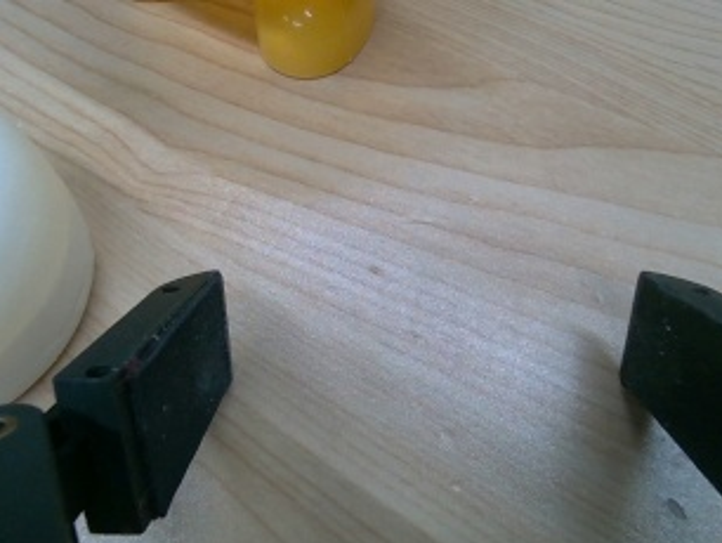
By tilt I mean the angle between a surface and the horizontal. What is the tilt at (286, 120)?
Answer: 0°.
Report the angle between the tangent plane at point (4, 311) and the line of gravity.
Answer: 8°.
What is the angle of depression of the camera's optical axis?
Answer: 61°.
